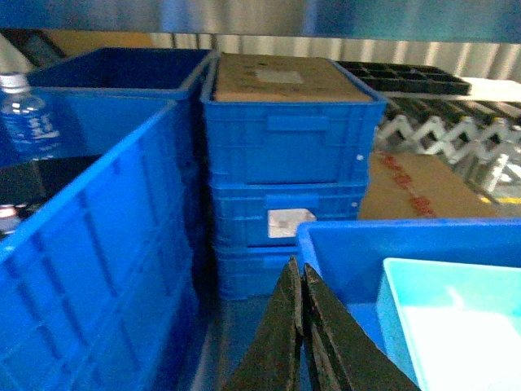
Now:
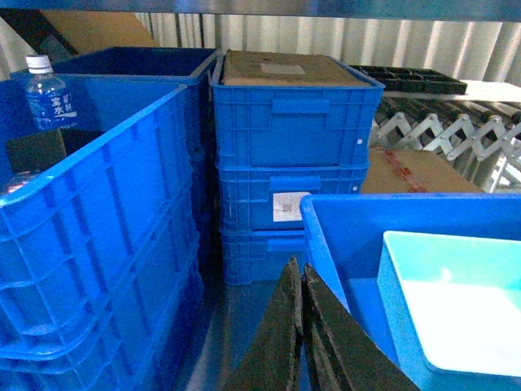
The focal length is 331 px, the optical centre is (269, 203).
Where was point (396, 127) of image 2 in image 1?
[398, 130]
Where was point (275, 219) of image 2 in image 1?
[271, 235]
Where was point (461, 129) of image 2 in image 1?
[464, 132]
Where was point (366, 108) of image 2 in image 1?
[367, 124]
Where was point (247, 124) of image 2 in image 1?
[240, 141]
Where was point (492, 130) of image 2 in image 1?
[495, 133]
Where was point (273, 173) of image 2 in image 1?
[269, 191]
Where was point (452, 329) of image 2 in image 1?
[453, 362]
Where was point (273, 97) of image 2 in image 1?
[268, 114]
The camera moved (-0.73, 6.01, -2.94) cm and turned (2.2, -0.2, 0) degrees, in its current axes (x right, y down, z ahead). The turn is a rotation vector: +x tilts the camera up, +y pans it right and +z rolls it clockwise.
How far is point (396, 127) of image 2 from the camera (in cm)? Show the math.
In image 1: (398, 130)
Lens distortion: small
Corrected for the turn = (398, 130) rotated by (-2.2, 0.2, 0) degrees = (398, 143)
Shift in y = 143 - 127 = 16 px
Pixels from centre = 143 - 203 = -60 px
Depth = (focal length · move down - pixels from centre · move ahead) / shift = (331 · 6.01 - (-60) · (-2.94)) / 16 = (1989.31 - 176.4) / 16 = 1812.91 / 16 = 113.3 cm
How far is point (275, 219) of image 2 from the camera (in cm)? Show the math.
In image 1: (271, 235)
Lens distortion: small
Corrected for the turn = (271, 235) rotated by (-2.2, 0.2, 0) degrees = (272, 248)
Shift in y = 248 - 219 = 29 px
Pixels from centre = 248 - 203 = 45 px
Depth = (focal length · move down - pixels from centre · move ahead) / shift = (331 · 6.01 - 45 · (-2.94)) / 29 = (1989.31 - (-132.3)) / 29 = 2121.61 / 29 = 73.2 cm
